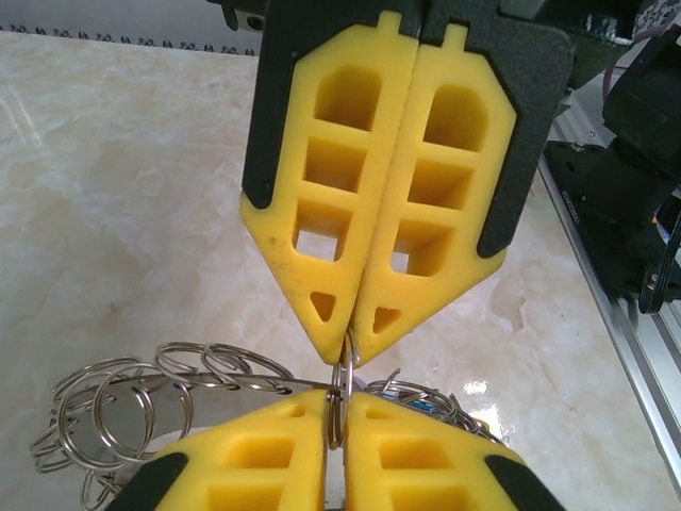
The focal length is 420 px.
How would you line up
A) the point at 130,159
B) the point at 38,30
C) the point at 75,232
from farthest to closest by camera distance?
the point at 38,30 → the point at 130,159 → the point at 75,232

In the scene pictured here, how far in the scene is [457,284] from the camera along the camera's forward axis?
83 mm

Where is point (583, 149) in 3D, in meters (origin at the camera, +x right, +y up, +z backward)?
(0.270, 0.118, -0.448)

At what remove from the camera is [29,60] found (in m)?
0.480

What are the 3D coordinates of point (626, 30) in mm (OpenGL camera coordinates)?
(67, 52, -94)

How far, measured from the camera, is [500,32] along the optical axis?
7.2 centimetres

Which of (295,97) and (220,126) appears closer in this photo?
(295,97)

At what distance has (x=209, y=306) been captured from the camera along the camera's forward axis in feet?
0.970

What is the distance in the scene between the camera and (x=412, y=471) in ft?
0.197

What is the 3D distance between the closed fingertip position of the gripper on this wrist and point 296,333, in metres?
0.197

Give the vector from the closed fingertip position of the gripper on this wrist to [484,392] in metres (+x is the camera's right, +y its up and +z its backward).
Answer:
(0.098, -0.053, -0.179)

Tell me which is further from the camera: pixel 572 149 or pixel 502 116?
pixel 572 149

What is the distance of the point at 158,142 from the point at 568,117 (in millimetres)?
467

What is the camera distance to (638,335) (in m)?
0.311

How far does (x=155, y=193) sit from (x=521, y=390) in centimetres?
32.5

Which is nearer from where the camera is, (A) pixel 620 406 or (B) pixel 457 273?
(B) pixel 457 273

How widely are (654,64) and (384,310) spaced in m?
0.336

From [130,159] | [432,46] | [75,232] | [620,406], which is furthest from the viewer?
[130,159]

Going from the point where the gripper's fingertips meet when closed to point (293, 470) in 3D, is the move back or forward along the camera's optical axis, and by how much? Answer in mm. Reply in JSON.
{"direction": "back", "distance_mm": 33}

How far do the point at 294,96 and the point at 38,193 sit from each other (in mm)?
368

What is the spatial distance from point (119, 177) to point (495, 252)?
371mm

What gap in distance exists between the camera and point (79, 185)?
0.359 meters

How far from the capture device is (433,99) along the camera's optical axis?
76 millimetres

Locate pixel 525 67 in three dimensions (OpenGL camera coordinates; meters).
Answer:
(0.034, 0.034, -0.073)

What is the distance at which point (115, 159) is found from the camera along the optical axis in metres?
0.385

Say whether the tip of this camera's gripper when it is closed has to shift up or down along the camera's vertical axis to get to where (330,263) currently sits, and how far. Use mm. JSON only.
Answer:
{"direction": "up", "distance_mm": 33}

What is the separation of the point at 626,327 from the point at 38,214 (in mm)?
469
